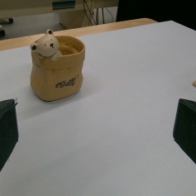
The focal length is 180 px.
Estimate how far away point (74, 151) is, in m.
0.22
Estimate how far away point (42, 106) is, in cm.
27.2
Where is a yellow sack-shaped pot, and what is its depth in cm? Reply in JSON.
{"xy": [57, 69], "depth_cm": 24.5}
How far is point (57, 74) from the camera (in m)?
0.25
